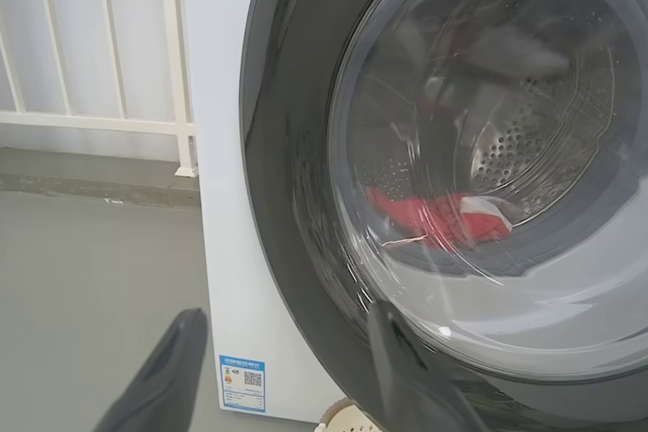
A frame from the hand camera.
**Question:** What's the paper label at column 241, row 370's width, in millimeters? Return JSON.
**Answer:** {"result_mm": 61}

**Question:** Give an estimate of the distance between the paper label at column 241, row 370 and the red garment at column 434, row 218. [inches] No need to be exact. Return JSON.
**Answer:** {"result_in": 12}

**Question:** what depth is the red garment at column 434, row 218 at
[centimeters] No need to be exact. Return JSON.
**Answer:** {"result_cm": 48}

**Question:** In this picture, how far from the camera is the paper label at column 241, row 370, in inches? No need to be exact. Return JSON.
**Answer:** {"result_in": 22}

